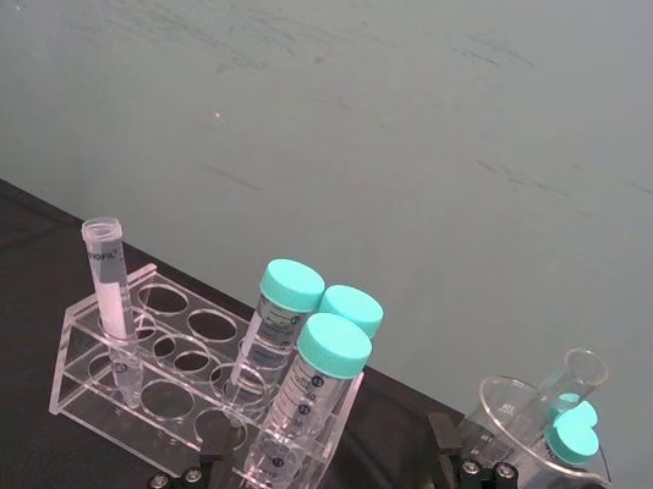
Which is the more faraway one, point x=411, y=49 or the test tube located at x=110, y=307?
point x=411, y=49

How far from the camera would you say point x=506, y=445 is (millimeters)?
247 millimeters

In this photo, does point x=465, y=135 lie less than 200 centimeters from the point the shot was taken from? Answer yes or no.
yes

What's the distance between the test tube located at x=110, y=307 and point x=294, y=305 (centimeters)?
9.6 centimeters

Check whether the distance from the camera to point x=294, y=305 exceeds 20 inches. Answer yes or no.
no

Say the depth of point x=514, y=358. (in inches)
30.6 inches

